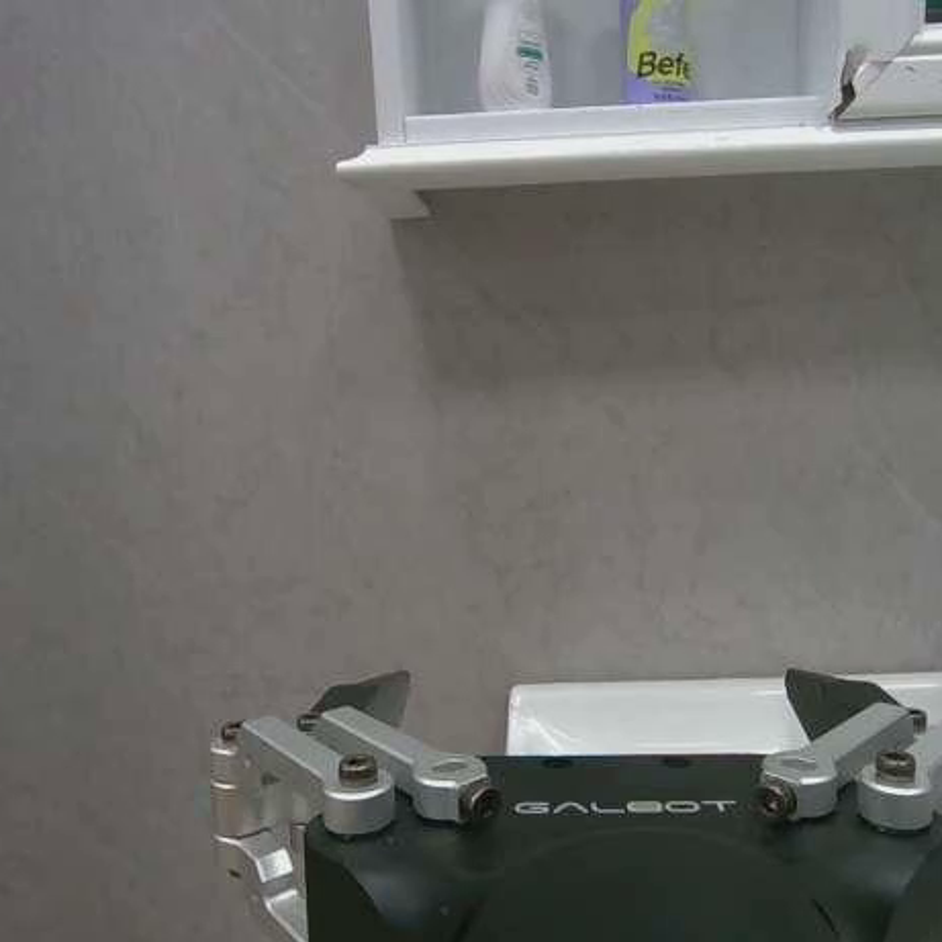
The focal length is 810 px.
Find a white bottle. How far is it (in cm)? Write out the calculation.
Pixel: (515, 80)
Endpoints: (481, 55), (546, 55)
Apparent size = 546 - 481 = 65 px
Actual size ~ 4.1 cm
Distance = focal length * actual size / apparent size = 810 * 4.1 / 65 = 51.1 cm
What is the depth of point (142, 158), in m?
0.596
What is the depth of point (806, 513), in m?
0.619
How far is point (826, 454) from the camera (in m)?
0.610
